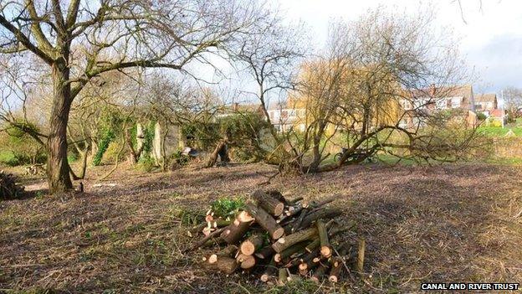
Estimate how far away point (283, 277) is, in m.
4.574
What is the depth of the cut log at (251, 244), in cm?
466.0
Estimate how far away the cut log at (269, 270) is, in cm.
469.9
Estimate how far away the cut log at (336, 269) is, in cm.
470.7
